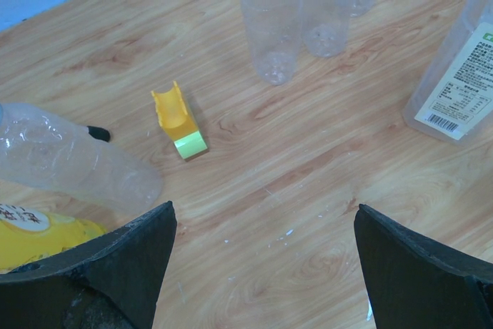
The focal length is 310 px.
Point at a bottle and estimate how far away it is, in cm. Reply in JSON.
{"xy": [40, 151], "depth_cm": 21.4}
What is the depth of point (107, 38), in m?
0.456
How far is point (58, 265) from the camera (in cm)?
7.6
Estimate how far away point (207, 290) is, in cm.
32.6
